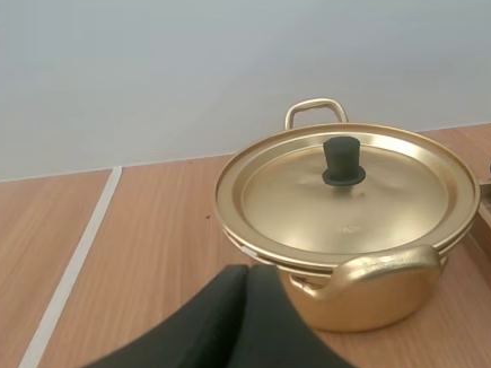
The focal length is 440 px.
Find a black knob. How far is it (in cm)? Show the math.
Position in the image: (343, 160)
Edge pixels: (343, 136), (343, 186)
Span in the image = 186 − 136 = 50 px
Physical span ≈ 3.2 cm
Depth = focal length × physical span ÷ span in the image = 440 × 3.2 ÷ 50 = 28.2 cm
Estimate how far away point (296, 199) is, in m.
0.275
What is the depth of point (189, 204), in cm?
41.6
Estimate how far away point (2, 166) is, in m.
0.474
